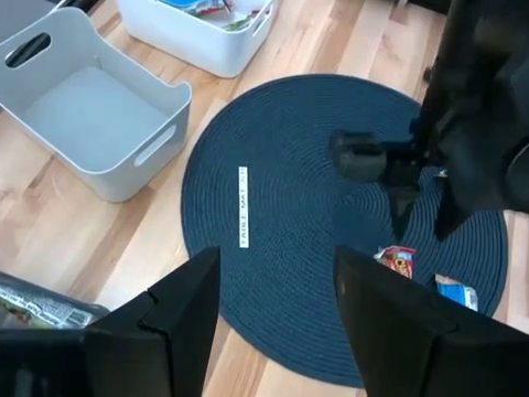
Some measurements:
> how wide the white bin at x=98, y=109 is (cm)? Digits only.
13.8
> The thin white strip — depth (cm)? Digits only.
39.5
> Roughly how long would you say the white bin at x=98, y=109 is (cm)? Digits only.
20.8
